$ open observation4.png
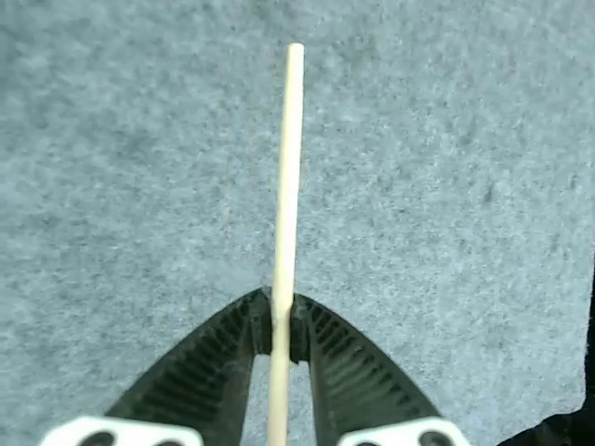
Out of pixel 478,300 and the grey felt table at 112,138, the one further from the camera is pixel 478,300.
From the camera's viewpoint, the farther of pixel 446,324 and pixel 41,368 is pixel 446,324.
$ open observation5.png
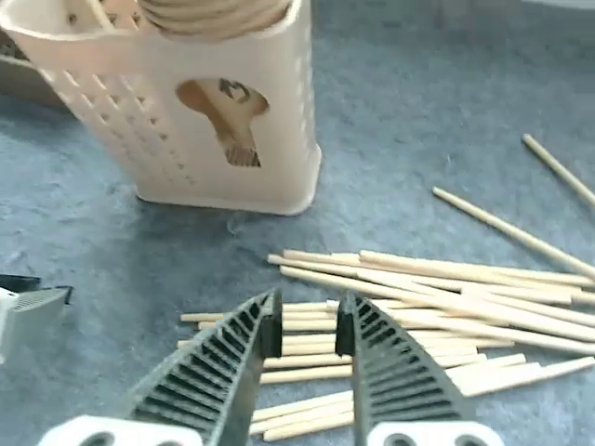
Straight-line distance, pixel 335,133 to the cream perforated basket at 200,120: 15 centimeters.
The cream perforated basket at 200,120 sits 23 centimeters from the camera.
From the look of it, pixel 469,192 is 31 centimeters from the camera.
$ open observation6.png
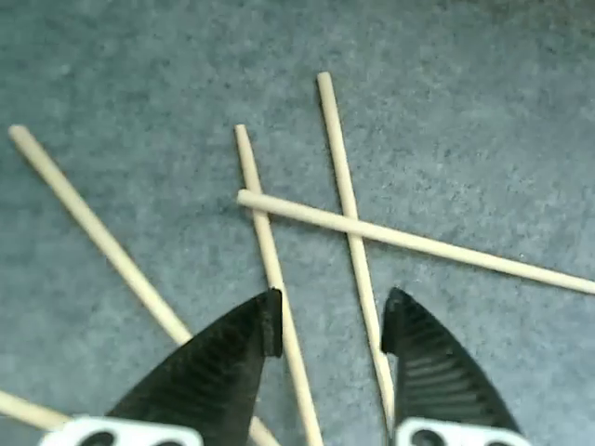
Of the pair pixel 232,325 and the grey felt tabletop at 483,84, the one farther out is the grey felt tabletop at 483,84.
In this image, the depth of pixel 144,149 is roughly 17 centimeters.
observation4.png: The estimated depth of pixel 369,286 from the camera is 25 centimeters.
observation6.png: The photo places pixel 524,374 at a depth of 20 centimeters.
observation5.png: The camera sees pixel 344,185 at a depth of 32 centimeters.
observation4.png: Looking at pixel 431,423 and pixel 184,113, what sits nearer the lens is pixel 431,423.
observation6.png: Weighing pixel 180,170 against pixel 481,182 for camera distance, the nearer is pixel 180,170.
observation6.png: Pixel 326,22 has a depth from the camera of 18 centimeters.
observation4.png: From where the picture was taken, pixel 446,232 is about 28 centimeters away.
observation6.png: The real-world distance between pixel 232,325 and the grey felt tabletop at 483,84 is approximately 16 centimeters.
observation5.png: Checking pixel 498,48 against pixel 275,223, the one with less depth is pixel 275,223.
